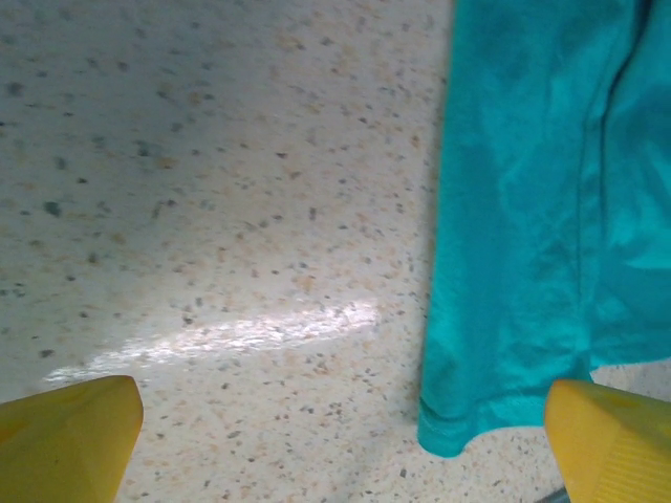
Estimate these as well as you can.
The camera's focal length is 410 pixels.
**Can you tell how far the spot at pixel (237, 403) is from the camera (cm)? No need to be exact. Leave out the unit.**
14

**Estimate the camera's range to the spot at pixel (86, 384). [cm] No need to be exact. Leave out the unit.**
8

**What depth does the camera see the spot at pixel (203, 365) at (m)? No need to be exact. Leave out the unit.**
0.13

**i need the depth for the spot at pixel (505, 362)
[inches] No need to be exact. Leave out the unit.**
7

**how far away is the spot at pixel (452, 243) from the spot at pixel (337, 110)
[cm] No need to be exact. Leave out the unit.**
7

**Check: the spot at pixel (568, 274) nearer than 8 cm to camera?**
Nope.

